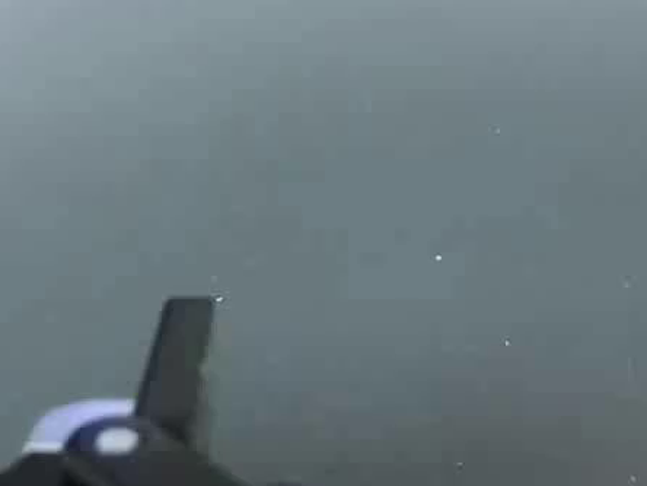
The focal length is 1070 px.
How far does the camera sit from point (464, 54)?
1.821ft

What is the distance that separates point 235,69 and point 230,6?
0.107 ft

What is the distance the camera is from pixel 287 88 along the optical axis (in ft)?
1.84

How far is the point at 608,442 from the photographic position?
0.59 metres

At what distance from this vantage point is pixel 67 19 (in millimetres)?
559

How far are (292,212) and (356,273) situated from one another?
48 millimetres

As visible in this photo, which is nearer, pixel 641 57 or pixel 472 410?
pixel 641 57

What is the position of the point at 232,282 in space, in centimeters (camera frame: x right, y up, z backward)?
(-5.0, -2.1, -58.1)

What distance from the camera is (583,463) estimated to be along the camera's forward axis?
1.943ft

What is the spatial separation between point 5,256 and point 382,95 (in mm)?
223

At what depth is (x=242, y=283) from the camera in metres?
0.58

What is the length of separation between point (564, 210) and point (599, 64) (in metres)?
0.08

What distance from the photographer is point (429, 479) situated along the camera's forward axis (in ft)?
1.96

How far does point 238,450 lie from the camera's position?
1.962ft

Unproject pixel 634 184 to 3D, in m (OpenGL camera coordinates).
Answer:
(0.163, 0.031, -0.564)

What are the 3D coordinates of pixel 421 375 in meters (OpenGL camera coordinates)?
(0.054, -0.072, -0.586)

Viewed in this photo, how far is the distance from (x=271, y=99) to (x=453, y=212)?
114 millimetres

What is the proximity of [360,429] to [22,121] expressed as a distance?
0.816ft

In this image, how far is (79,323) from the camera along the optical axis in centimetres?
58.8
